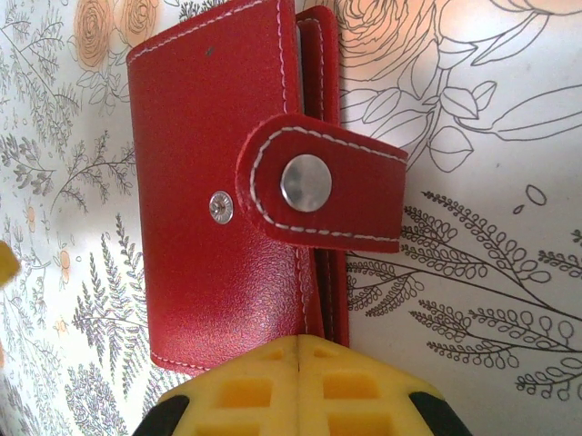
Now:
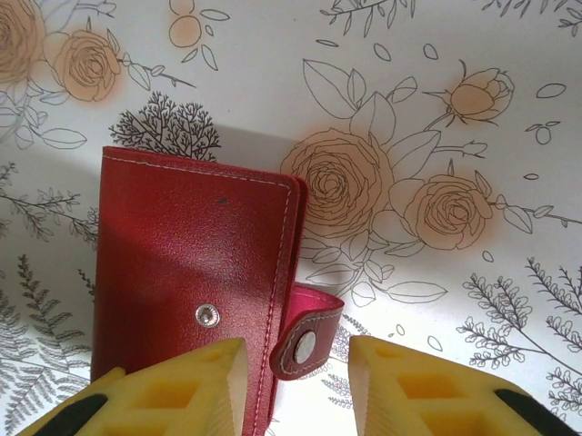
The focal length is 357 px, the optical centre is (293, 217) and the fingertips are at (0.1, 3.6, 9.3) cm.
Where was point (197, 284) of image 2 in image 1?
[205, 171]
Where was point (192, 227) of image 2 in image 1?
[193, 101]
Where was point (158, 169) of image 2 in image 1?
[156, 51]
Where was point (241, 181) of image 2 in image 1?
[227, 18]
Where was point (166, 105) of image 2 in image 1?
[192, 11]
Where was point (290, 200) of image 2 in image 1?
[282, 14]
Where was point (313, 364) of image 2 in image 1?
[353, 236]
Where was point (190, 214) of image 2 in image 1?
[190, 87]
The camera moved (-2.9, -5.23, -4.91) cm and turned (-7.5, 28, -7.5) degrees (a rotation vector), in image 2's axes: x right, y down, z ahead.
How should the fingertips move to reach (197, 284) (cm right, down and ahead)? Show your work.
Match in image 1: (205, 171)
Lens distortion: small
Corrected for the turn = (205, 171) rotated by (7.5, -28, 7.5) degrees = (-20, 70)
Shift in x = -20 - 197 = -217 px
Pixels from centre = -20 - 293 = -313 px
Depth = (focal length · move right - pixels from centre · move ahead) / shift = (357 · (-2.9) - (-313) · (-4.91)) / (-217) = (-1035.3 - 1536.83) / (-217) = -2572.13 / (-217) = 11.9 cm
Right of the camera = (x - centre x) · depth / focal length = (197 - 293) · 11.9 / 357 = -3.2 cm
Down from the camera = (y - centre y) · depth / focal length = (284 - 217) · 11.9 / 357 = 2.2 cm
From the fingertips = (right, down, depth) - fingertips = (-3.2, 2.2, 11.9) - (0.1, 3.6, 9.3) = (-3.3, -1.4, 2.6) cm
Would closing now pinch that exact spot? no
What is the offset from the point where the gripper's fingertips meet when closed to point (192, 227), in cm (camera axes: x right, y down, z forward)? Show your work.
Match in image 1: (193, 101)
Lens distortion: small
Corrected for the turn = (193, 101) rotated by (7.5, -28, 7.5) degrees = (-35, -35)
Shift in y = -35 - 227 = -262 px
Pixels from centre = -35 - 217 = -252 px
Depth = (focal length · move down - pixels from centre · move ahead) / shift = (357 · (-5.23) - (-252) · (-4.91)) / (-262) = (-1867.11 - 1237.32) / (-262) = -3104.43 / (-262) = 11.8 cm
Right of the camera = (x - centre x) · depth / focal length = (192 - 293) · 11.8 / 357 = -3.3 cm
Down from the camera = (y - centre y) · depth / focal length = (227 - 217) · 11.8 / 357 = 0.3 cm
From the fingertips = (right, down, depth) - fingertips = (-3.3, 0.3, 11.8) - (0.1, 3.6, 9.3) = (-3.4, -3.3, 2.5) cm
Would closing now pinch that exact spot? no
